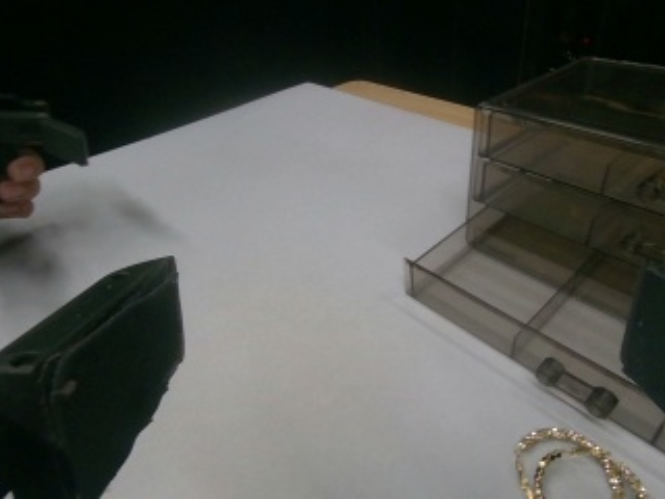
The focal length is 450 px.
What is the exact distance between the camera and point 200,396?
250 millimetres

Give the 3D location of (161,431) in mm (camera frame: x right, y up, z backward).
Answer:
(-88, -93, -235)

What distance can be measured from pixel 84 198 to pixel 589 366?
459 mm

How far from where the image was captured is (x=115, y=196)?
45.6 cm

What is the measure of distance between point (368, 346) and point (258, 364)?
6.4 centimetres

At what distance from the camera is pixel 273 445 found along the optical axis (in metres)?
0.221

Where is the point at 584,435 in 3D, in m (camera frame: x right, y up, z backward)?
(0.118, -0.087, -0.204)

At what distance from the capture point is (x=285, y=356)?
0.868ft

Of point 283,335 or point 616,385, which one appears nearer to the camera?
point 616,385

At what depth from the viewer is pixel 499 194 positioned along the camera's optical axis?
0.285 m

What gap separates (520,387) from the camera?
8.99 inches

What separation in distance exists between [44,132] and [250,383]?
0.783 feet

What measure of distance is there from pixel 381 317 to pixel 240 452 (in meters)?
0.111

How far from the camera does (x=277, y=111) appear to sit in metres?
0.606

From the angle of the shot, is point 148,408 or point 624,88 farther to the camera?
point 624,88

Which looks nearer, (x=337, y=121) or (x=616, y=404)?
(x=616, y=404)

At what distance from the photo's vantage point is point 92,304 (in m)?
0.072

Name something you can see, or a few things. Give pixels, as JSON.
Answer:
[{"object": "chain", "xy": [578, 468]}]
